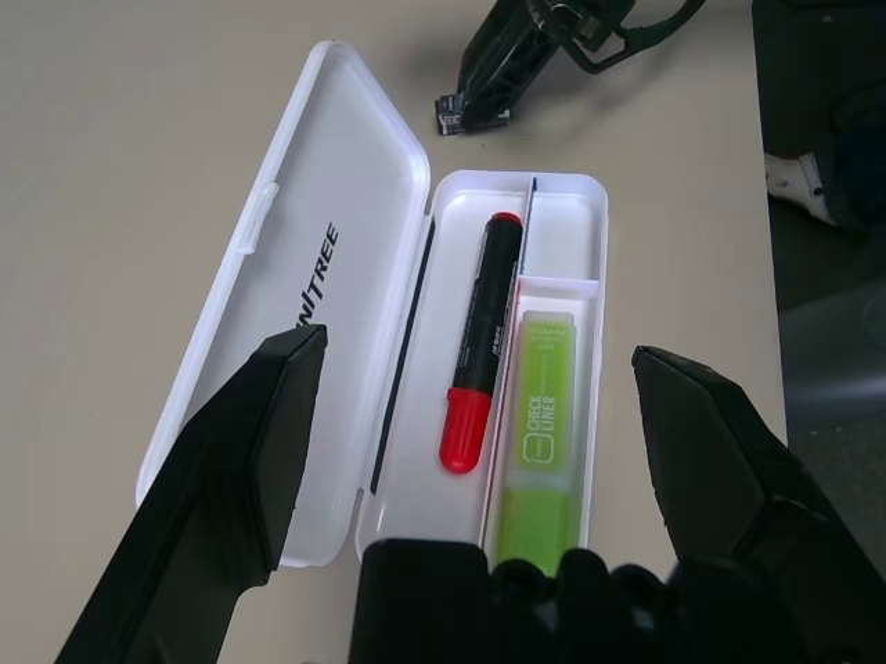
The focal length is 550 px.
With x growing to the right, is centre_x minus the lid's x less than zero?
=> no
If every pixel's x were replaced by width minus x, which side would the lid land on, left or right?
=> right
